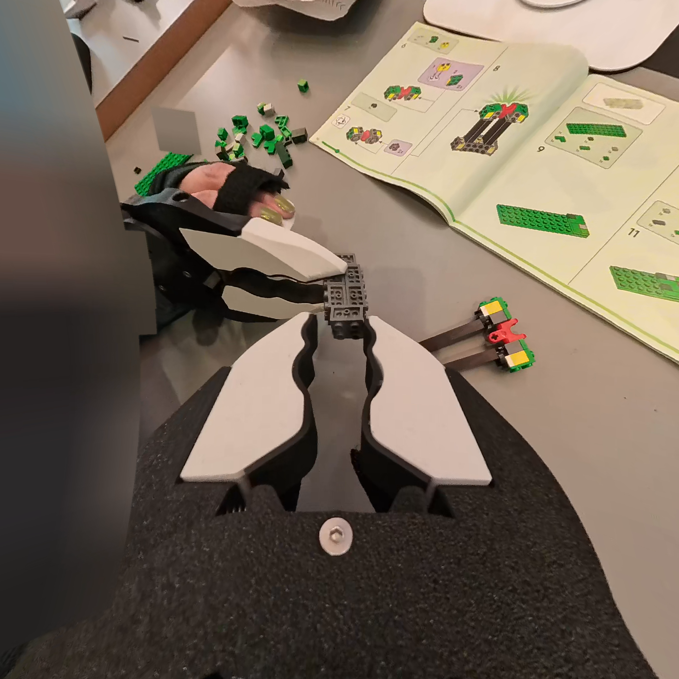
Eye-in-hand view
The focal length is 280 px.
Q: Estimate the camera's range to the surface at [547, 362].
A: Depth: 20.7 centimetres.
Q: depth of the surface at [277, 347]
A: I'd say 10.3 centimetres.
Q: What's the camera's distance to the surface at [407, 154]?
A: Close to 26.9 centimetres.
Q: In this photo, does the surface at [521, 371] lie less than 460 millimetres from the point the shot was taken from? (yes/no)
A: yes
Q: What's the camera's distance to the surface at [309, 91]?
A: 33.3 centimetres.
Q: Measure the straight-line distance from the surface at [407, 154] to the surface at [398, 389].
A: roughly 26.8 centimetres
